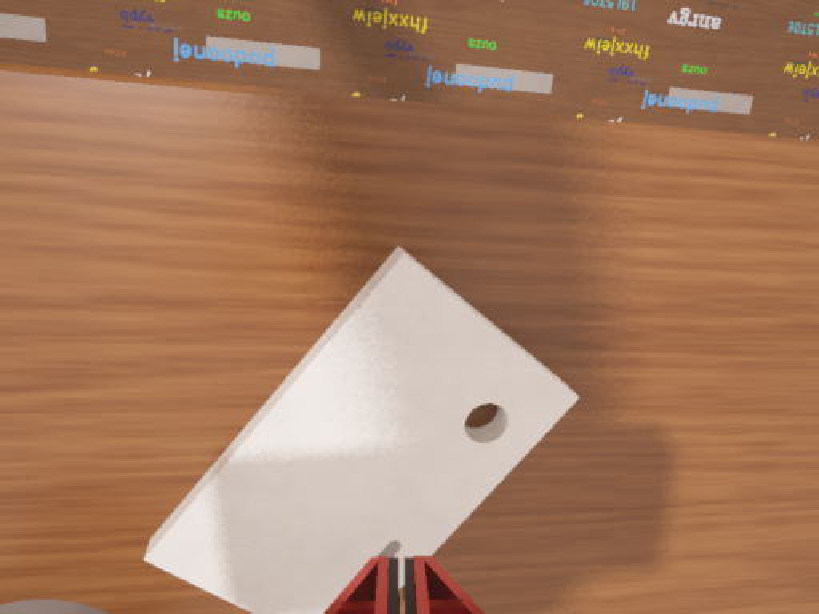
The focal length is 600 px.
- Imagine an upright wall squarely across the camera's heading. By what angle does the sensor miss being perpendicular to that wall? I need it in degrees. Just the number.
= 21
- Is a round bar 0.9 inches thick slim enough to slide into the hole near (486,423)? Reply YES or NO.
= NO.
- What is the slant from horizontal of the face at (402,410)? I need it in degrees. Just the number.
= 0
